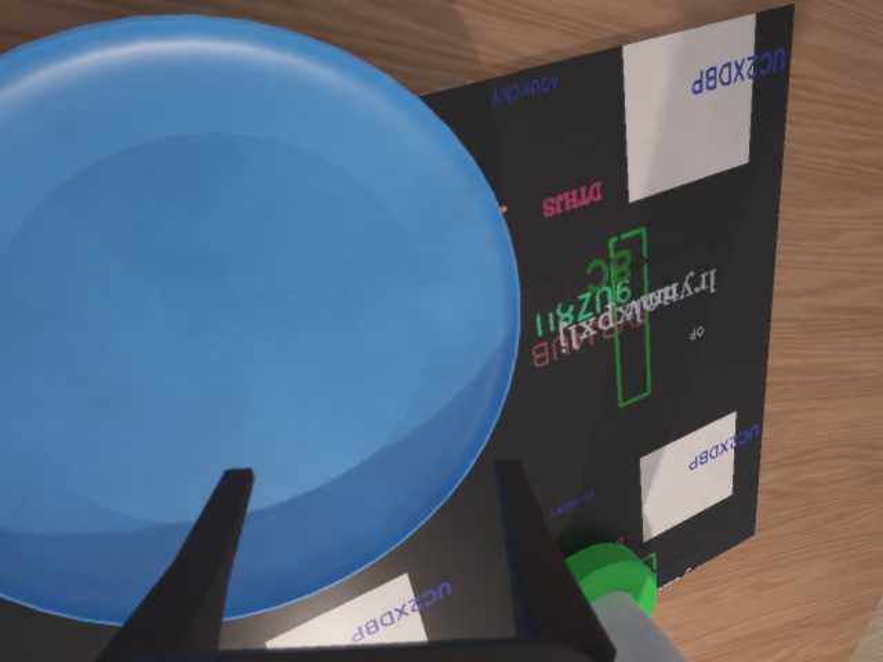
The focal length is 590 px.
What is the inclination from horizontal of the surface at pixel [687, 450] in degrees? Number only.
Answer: 0
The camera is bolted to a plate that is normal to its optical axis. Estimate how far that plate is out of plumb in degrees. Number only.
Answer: 58
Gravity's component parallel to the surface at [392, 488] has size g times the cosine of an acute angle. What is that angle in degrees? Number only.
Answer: 69
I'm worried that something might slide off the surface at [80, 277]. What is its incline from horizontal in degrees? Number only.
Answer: 0
